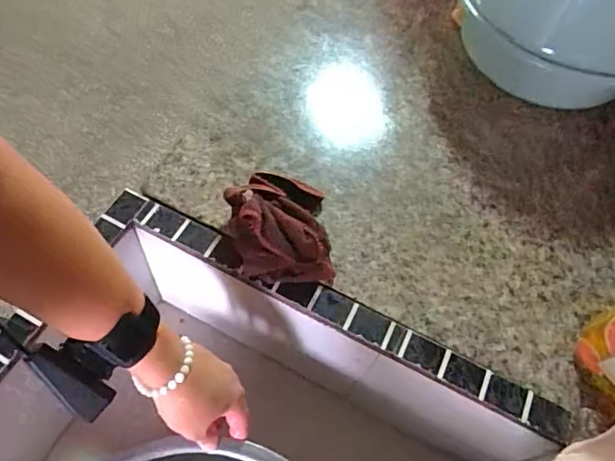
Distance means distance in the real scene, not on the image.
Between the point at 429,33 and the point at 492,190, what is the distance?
285mm

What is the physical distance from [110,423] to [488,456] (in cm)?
44.1

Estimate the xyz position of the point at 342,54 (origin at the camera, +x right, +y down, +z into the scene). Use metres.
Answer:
(0.049, -0.244, 0.693)

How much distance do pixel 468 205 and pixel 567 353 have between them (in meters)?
0.186

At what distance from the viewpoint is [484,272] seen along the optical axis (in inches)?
21.45

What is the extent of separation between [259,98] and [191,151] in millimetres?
124

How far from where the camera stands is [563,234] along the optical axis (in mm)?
580

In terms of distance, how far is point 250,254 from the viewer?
49.5 centimetres

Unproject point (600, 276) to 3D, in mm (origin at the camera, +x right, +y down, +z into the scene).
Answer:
(316, 50, 556)

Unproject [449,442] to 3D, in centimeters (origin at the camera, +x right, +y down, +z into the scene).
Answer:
(16.1, 24.2, 57.7)

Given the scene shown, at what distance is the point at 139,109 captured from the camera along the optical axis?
5.227 feet

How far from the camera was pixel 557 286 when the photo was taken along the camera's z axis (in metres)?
0.548

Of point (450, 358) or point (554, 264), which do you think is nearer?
point (450, 358)

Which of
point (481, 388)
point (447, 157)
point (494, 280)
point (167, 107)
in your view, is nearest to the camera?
point (481, 388)

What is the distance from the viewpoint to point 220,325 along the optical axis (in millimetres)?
669

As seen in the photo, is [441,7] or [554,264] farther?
[441,7]

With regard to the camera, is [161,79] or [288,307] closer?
[288,307]

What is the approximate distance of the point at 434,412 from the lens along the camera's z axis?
54.4cm

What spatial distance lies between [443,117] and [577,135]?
177mm

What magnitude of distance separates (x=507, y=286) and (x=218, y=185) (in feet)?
1.099

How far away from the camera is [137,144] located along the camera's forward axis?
62.23 inches

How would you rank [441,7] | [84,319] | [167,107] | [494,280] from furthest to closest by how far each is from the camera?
[167,107], [441,7], [494,280], [84,319]

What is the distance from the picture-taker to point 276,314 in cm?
54.0
